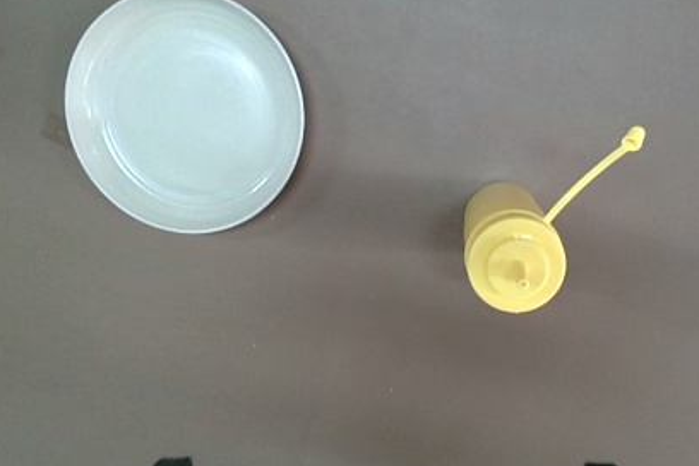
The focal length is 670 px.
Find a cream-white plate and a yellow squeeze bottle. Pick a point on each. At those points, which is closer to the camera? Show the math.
Cream-white plate: pixel (184, 101), depth ≈ 55.7 cm
Yellow squeeze bottle: pixel (514, 256), depth ≈ 40.8 cm
Comparison: 40.8 < 55.7
Answer: yellow squeeze bottle
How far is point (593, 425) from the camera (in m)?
0.612
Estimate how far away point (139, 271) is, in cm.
59.5
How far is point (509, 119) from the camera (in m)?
0.555
